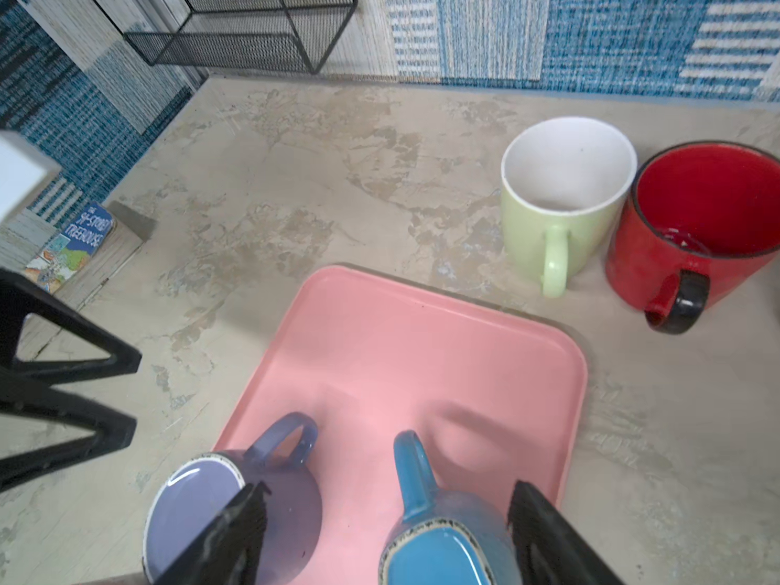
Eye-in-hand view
If the blue mug at (448, 576) were moved to the other side of the red mug at (717, 207), which way would it travel in the picture, right or left?
=> Right
If I exchange the positions of the red mug at (717, 207) and the blue mug at (448, 576), which way does the blue mug at (448, 576) travel in this photo, right or left?
=> Right
